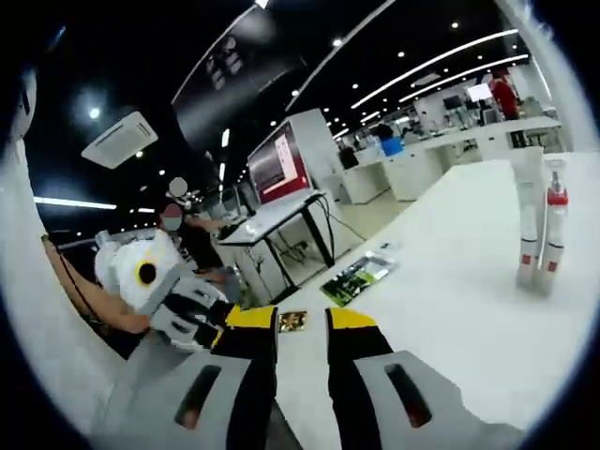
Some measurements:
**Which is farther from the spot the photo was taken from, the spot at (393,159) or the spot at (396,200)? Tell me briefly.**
Farther: the spot at (396,200)

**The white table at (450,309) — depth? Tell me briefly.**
I'd estimate 0.20 meters.

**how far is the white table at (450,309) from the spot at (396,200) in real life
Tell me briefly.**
3.21 meters or so.

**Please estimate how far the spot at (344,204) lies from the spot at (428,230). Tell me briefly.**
I'd say 3.97 meters.

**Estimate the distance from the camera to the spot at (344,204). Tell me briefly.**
Somewhere near 4.33 meters.

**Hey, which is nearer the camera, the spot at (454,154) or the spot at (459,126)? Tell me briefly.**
Closer: the spot at (454,154)

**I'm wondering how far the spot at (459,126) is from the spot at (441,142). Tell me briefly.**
Somewhere around 2.92 meters.

